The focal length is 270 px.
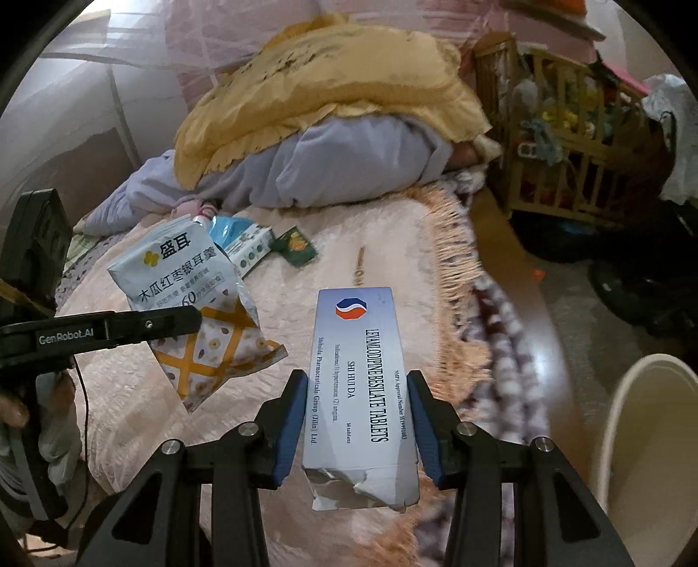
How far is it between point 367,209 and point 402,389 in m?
0.32

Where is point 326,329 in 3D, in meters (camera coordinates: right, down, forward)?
(-0.012, 0.010, 0.140)

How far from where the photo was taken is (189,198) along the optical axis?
0.54 m

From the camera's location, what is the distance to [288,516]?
0.13 meters

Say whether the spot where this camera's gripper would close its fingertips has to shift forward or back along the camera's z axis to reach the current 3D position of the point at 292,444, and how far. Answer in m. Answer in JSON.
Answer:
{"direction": "back", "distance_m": 0.046}

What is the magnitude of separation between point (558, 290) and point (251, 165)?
103.3cm

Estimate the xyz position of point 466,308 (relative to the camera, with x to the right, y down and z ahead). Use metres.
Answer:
(0.104, -0.001, 0.228)

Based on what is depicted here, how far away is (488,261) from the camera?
278 millimetres

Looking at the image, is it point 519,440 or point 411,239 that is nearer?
point 519,440

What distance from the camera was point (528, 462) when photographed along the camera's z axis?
5.9cm

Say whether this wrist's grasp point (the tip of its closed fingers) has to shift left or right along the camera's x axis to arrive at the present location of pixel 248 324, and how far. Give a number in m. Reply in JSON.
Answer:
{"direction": "left", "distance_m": 0.068}

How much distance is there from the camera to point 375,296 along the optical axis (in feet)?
0.50

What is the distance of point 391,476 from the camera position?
86 millimetres

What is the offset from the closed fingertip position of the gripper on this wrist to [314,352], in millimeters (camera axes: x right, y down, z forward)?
(-19, -15, 2)

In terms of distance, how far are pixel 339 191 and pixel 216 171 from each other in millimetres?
322

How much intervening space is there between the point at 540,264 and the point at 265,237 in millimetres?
1019

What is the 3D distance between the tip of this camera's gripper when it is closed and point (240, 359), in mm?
81

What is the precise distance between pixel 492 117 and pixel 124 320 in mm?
1267

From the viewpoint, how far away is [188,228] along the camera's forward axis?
15.9cm

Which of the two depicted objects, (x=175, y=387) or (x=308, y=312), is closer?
(x=175, y=387)

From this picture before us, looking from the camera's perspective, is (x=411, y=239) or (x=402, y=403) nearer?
(x=402, y=403)

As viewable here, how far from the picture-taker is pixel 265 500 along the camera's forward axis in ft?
0.47

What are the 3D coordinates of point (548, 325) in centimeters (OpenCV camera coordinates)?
(19.0, 1.6, 20.9)

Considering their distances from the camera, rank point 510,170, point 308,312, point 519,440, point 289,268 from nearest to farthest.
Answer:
point 519,440 < point 308,312 < point 289,268 < point 510,170

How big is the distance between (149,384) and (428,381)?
1.019 ft

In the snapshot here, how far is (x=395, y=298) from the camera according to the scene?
10.13 inches

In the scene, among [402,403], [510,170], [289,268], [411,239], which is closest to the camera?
[402,403]
